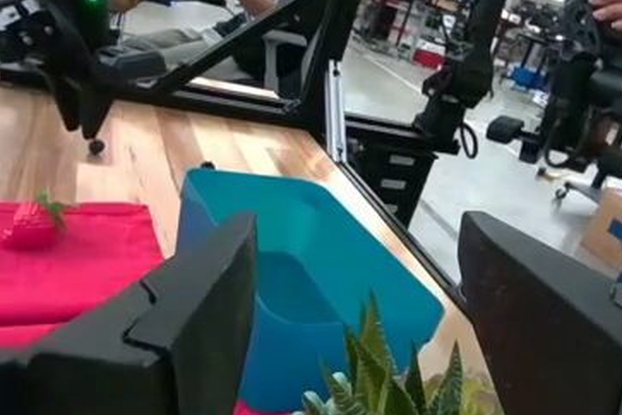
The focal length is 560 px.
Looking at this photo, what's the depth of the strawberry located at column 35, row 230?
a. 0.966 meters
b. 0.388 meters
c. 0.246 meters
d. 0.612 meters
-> b. 0.388 meters
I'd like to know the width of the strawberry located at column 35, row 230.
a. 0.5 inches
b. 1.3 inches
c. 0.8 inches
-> b. 1.3 inches
